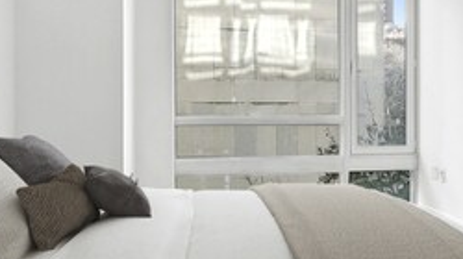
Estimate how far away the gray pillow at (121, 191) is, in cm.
232.6
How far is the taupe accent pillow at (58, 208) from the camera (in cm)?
200.6
